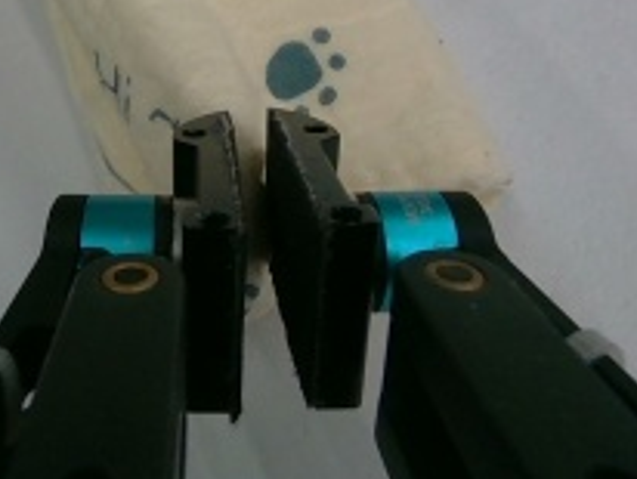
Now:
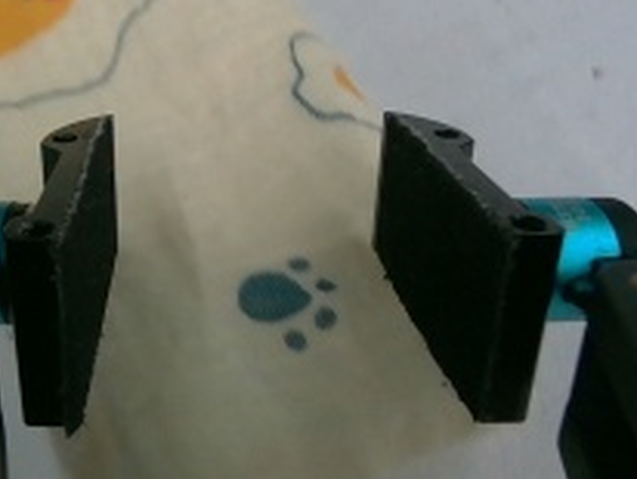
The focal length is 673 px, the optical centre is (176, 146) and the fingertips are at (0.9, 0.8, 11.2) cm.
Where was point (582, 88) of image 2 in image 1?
out of view
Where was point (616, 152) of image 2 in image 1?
[596, 7]
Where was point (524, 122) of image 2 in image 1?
out of view
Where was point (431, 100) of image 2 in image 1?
out of view
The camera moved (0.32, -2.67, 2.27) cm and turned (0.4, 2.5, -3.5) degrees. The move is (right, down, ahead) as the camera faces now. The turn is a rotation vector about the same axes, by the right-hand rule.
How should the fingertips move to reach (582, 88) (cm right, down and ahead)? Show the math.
Match in image 1: out of view, so can't triangulate
Depth by eye: about 14.1 cm
Right of the camera = (x - centre x) * depth / focal length = (582 - 176) * 14.1 / 673 = 8.5 cm
Down from the camera = (y - centre y) * depth / focal length = (88 - 146) * 14.1 / 673 = -1.2 cm
From the fingertips = (right, down, depth) - fingertips = (8.5, -1.2, 14.1) - (0.9, 0.8, 11.2) = (7.6, -2.0, 2.9) cm
If I closed now, would that point be between the fingertips? no
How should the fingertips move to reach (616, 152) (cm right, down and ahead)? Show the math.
Match in image 1: (596, 7)
Lens distortion: small
Corrected for the turn = (596, 7) rotated by (-0.4, -2.5, 3.5) degrees = (563, 40)
Shift in y = 40 - 152 = -112 px
Pixels from centre = 40 - 146 = -106 px
Depth = (focal length * move down - pixels from centre * move ahead) / shift = (673 * (-2.67) - (-106) * 2.27) / (-112) = (-1796.91 - (-240.62)) / (-112) = -1556.29 / (-112) = 13.9 cm
Right of the camera = (x - centre x) * depth / focal length = (616 - 176) * 13.9 / 673 = 9.1 cm
Down from the camera = (y - centre y) * depth / focal length = (152 - 146) * 13.9 / 673 = 0.1 cm
From the fingertips = (right, down, depth) - fingertips = (9.1, 0.1, 13.9) - (0.9, 0.8, 11.2) = (8.2, -0.7, 2.7) cm
If I closed now, would that point be between the fingertips? no
